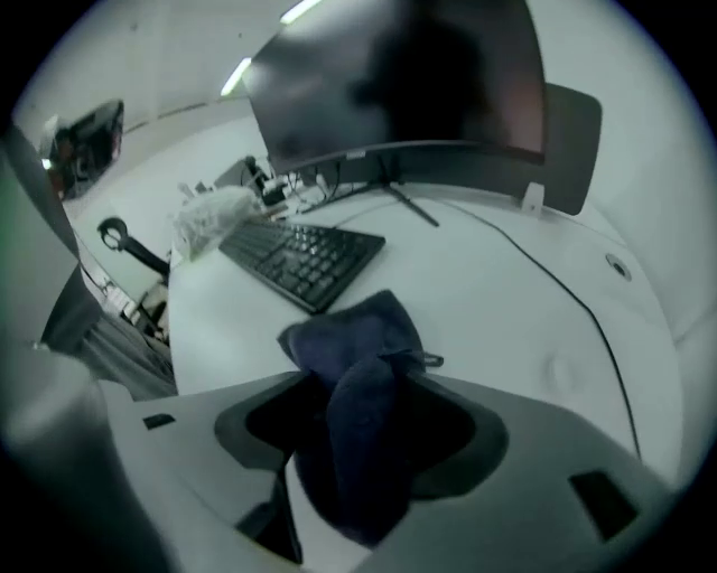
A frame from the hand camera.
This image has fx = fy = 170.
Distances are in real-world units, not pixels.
distance from the spot at x=348, y=382 to the spot at x=394, y=272 is roughly 0.134 meters
The spot at x=300, y=226 appears at a camera distance of 0.283 meters.
The estimated depth of the spot at x=394, y=272 from the camera is 0.192 meters.
